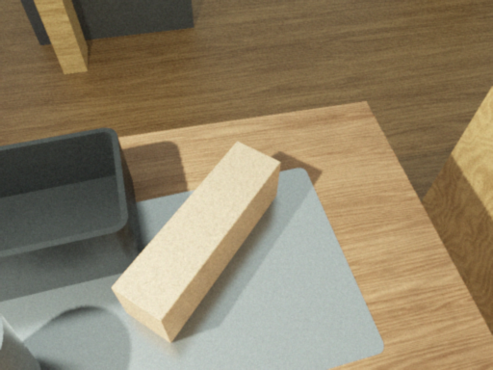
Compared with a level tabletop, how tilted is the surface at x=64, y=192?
0 deg
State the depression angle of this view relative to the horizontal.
54 deg
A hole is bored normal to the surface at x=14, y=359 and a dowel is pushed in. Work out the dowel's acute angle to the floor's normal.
83 deg
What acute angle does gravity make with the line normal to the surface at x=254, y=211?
90 deg
